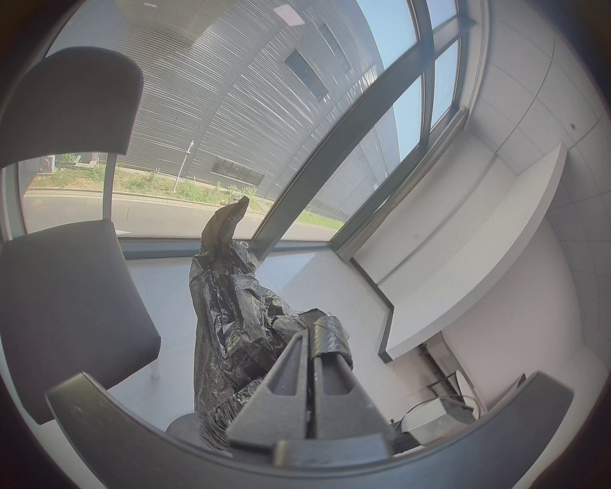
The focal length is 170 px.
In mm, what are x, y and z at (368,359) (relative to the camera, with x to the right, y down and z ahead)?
(539, 983, 1181)

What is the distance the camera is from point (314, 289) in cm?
145.2

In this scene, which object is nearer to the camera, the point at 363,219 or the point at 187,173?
the point at 187,173

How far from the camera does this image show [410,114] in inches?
46.11

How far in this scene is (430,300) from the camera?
1.47 meters

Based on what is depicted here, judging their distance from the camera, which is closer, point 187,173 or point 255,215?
point 187,173

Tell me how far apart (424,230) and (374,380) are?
2.07 metres

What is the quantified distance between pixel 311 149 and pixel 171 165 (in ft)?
2.53

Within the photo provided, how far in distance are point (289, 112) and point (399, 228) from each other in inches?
88.23

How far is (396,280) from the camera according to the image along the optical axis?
7.648 ft

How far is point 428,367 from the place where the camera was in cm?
171.6

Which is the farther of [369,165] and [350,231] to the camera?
[350,231]

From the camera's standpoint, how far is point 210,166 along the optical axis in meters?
0.64

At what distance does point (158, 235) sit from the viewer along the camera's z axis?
0.70 metres

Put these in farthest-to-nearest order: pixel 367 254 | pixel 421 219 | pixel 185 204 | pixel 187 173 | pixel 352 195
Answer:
pixel 367 254, pixel 421 219, pixel 352 195, pixel 185 204, pixel 187 173

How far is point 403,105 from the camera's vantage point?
40.28 inches

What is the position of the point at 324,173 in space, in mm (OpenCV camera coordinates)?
(111, -426, 932)

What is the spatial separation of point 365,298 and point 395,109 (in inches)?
83.15

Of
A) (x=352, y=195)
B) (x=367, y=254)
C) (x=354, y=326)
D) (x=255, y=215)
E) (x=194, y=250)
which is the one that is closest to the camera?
(x=194, y=250)

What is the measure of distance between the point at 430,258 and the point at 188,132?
2845mm

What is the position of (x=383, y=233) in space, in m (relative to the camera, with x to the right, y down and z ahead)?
(1.209, -0.175, 2.411)

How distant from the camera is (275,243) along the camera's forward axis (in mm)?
1189

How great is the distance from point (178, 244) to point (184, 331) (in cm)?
46.6
